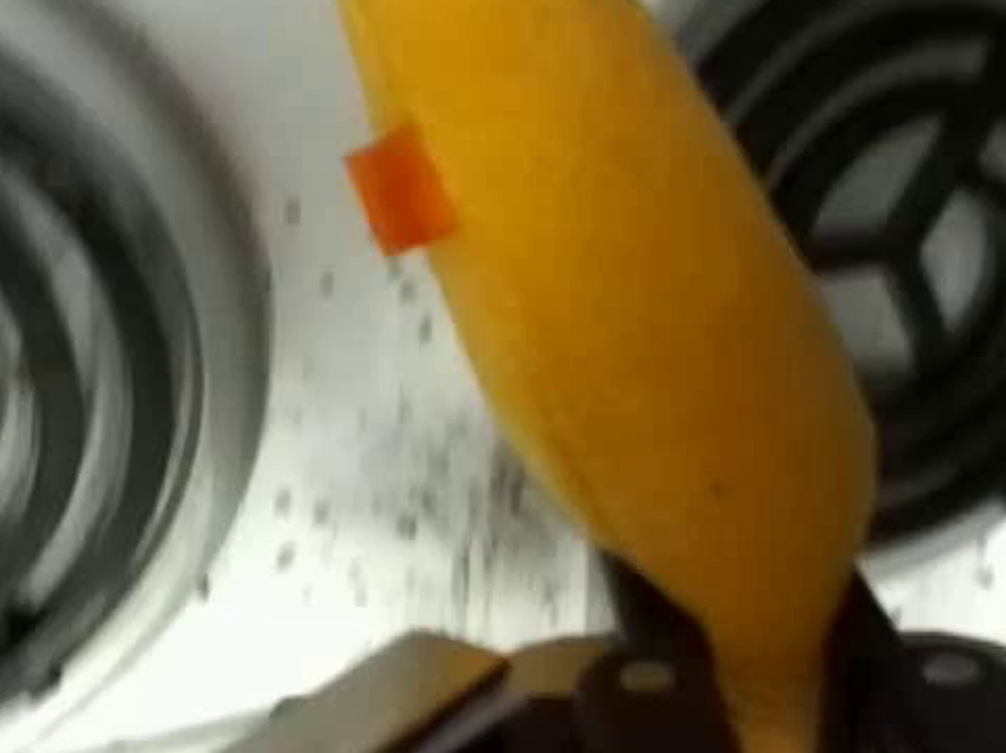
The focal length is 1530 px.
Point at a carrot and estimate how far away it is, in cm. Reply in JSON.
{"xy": [606, 211], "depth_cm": 14.0}
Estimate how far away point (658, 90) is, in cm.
14.2
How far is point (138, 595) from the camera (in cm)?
23.1
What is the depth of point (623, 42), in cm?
14.0
